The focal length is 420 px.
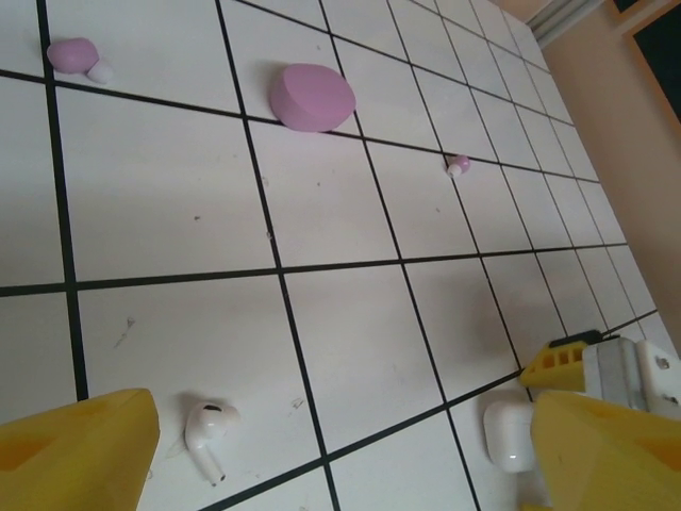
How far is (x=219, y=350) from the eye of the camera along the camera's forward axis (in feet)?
0.648

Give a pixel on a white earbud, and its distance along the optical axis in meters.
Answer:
(208, 432), 0.179 meters

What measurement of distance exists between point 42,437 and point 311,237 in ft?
0.632

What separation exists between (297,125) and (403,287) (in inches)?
5.09

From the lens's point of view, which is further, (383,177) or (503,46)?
(503,46)

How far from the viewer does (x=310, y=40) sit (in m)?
0.325

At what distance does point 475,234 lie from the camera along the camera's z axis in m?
0.367

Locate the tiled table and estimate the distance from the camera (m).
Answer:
(160, 192), 0.208 m

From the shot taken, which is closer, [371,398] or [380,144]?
[371,398]

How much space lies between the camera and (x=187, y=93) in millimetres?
239

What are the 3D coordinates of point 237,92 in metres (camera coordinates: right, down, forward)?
(-0.063, -0.104, 0.262)

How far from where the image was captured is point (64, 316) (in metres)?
0.165

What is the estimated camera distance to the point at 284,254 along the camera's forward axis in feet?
0.785

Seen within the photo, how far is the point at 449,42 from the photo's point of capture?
48.4cm

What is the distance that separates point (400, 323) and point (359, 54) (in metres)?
0.234

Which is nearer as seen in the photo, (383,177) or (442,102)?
(383,177)

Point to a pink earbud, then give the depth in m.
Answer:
(457, 165), 0.371 m

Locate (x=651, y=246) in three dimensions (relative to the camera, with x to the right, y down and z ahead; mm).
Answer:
(480, -18, 638)

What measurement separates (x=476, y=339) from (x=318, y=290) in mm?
142

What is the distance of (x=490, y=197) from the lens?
40.9 centimetres

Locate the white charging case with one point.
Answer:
(504, 433)
